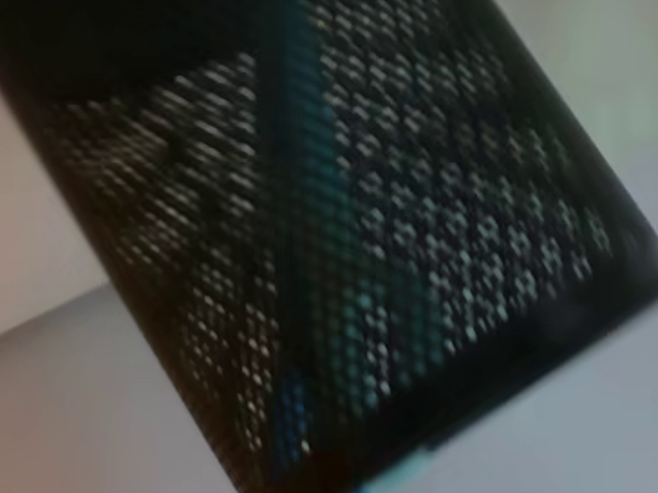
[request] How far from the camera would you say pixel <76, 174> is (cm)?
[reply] I'd say 17.3 cm.
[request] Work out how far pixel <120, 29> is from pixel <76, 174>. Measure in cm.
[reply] I'd say 2.6 cm.
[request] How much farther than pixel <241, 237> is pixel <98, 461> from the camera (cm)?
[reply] Pixel <98, 461> sits 19.0 cm further back.
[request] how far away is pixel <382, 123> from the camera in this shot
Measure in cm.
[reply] 14.9 cm, roughly.
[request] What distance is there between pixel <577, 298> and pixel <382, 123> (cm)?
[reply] About 3.5 cm apart.
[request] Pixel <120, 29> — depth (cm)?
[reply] 15.9 cm.
